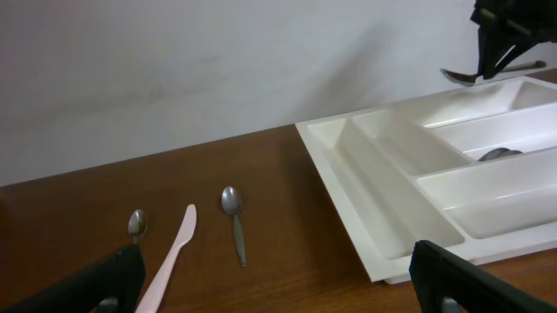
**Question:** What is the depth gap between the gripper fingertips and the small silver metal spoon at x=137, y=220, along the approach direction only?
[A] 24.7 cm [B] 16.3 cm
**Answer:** A

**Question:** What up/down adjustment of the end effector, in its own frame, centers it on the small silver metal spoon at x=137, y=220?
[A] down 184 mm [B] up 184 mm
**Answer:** A

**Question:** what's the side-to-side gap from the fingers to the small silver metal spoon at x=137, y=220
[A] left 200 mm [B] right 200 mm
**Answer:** A

